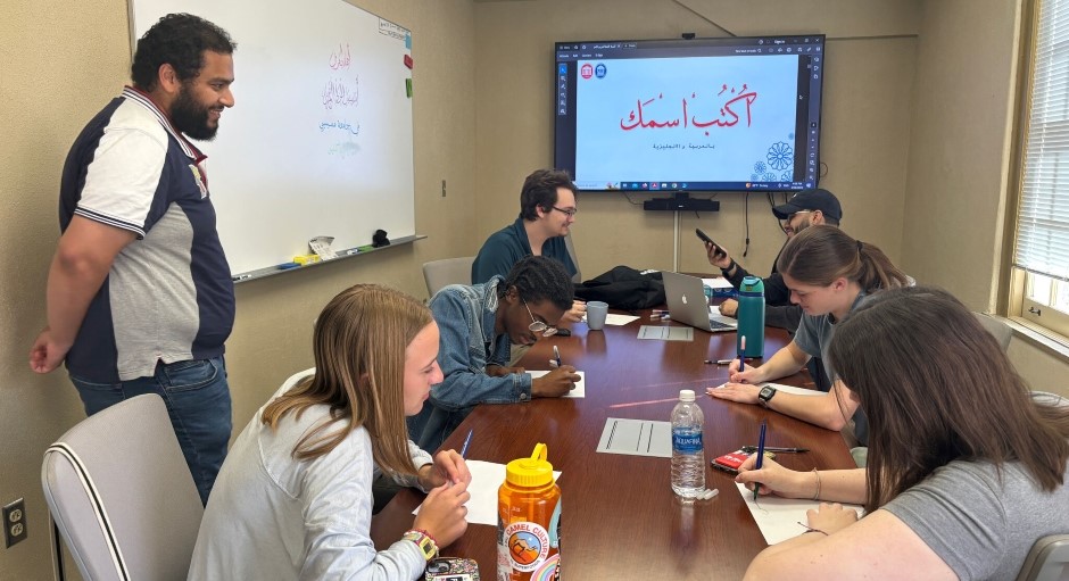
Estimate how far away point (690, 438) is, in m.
1.381
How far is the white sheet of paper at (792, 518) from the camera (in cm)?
129.8
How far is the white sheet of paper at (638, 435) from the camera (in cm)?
166.4
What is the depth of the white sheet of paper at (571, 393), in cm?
206.4
